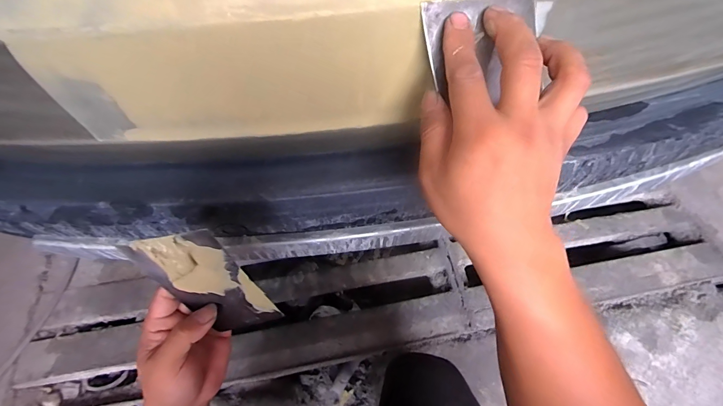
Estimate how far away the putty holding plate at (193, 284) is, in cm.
29.4
